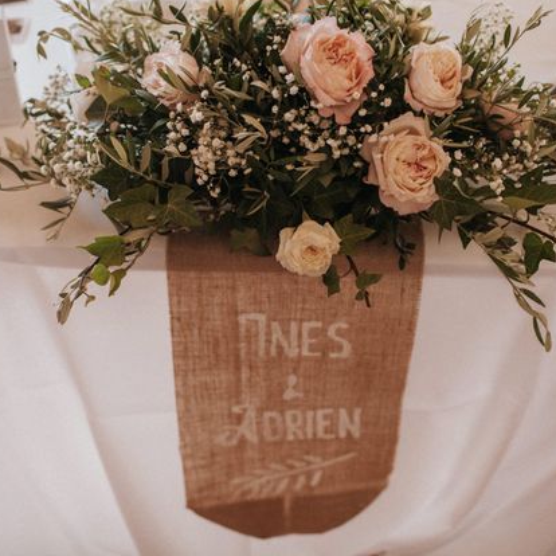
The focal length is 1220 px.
Q1. how wide is the burlap table runner at (285,386), more than 0.11 m?
A1. yes

Q2. How wide is the cream rose at (331,66), for grasping purposes? Roughly is fine.
A2. ~0.1 m

Q3. Can you tell how far the burlap table runner at (285,386) is from the camera? Roughly is fine.
A3. ~1.5 m

Q4. Estimate depth: the cream rose at (331,66). Roughly is fine.
A4. ~1.2 m

